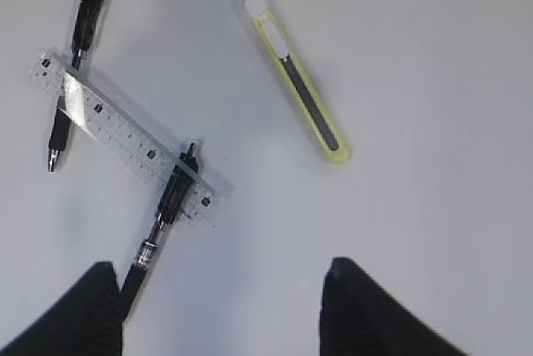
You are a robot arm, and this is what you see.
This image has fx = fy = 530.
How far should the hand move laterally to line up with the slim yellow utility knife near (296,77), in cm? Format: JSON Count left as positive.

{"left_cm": -5.9}

